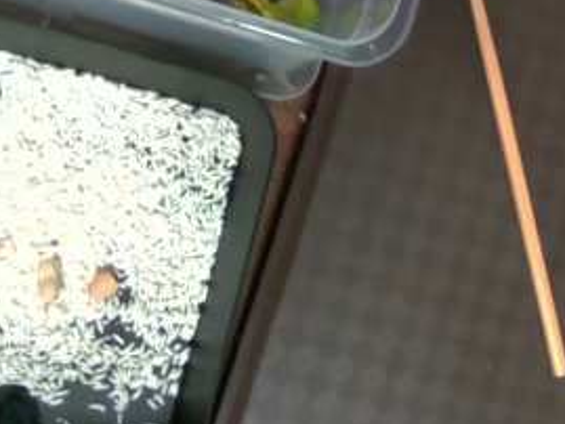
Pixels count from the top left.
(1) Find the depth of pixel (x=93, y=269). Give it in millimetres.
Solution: 304 millimetres from the camera.
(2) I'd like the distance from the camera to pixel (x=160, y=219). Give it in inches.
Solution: It's roughly 12.1 inches from the lens.
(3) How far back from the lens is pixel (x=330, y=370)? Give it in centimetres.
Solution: It's about 32.8 centimetres away.
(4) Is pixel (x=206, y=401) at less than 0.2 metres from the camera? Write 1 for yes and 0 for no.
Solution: 0
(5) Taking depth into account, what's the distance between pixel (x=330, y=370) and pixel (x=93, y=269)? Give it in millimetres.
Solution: 119 millimetres or so.
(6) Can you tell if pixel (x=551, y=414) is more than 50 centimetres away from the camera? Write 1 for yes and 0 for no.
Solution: 0
